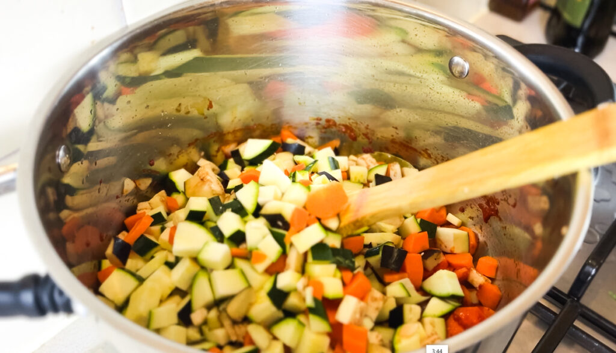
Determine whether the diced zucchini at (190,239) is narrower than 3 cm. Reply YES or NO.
YES
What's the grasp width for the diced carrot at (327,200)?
2.2 cm
